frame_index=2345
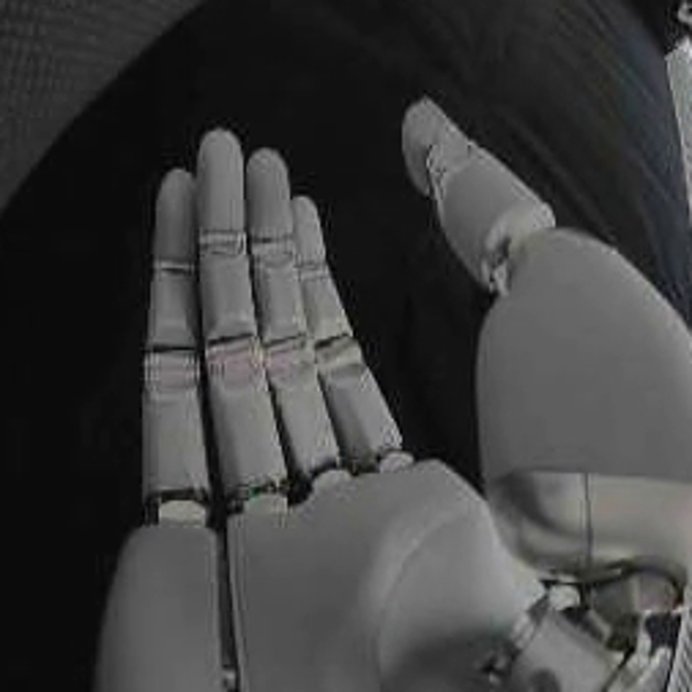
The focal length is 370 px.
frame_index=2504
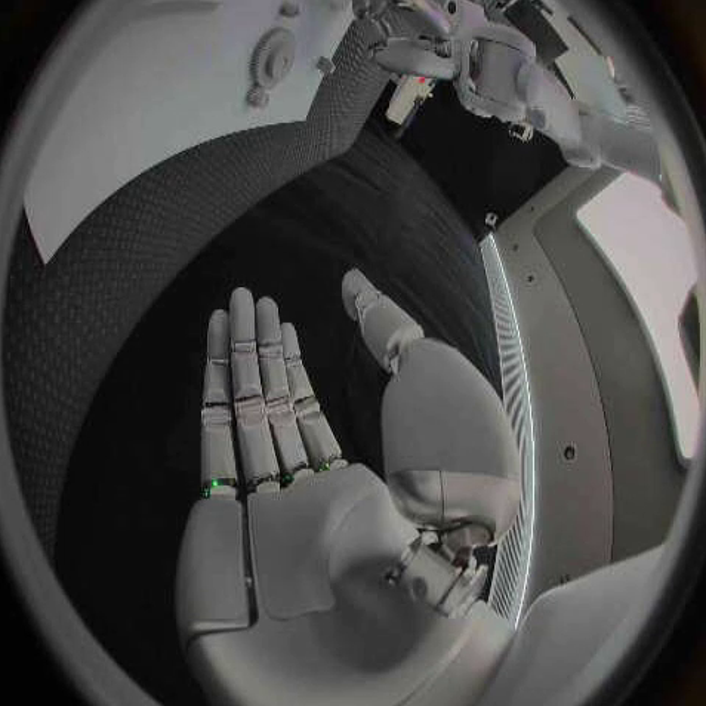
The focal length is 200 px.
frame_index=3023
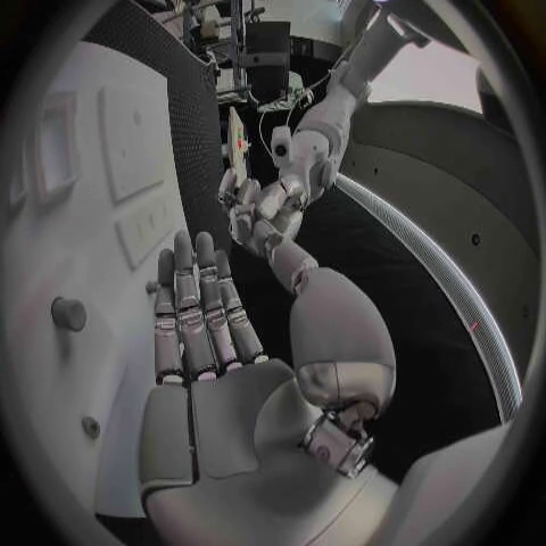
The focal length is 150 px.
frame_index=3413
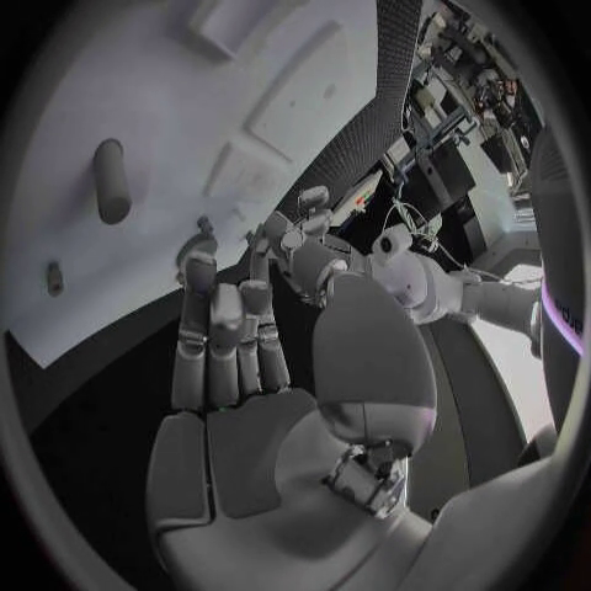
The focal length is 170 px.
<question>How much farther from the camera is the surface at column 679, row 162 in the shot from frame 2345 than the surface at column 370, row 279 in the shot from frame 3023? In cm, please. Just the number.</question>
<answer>35.9</answer>
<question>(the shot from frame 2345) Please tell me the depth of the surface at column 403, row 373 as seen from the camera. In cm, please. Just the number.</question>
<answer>69.8</answer>
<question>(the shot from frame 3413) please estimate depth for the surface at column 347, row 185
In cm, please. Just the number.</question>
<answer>48.8</answer>
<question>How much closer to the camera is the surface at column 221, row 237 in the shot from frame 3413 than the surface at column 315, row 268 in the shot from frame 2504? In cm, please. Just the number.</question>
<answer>53.7</answer>
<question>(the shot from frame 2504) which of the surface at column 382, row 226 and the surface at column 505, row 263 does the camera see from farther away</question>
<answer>surface at column 505, row 263</answer>
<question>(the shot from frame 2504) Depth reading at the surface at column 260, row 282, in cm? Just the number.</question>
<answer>63.7</answer>
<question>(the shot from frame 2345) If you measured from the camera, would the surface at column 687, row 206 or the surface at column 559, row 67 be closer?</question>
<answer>surface at column 559, row 67</answer>
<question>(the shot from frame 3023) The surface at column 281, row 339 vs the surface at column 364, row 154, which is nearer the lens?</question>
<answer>surface at column 281, row 339</answer>
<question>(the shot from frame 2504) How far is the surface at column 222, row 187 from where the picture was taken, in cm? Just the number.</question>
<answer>19.5</answer>
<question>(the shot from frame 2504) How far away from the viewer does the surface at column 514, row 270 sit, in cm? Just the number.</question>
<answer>174.0</answer>
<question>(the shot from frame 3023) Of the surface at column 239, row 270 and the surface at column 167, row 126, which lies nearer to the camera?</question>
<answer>surface at column 167, row 126</answer>
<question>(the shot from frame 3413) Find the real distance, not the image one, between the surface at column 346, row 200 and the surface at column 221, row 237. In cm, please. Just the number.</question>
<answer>109.4</answer>
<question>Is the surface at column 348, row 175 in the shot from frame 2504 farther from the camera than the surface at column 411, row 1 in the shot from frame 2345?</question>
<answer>Yes</answer>
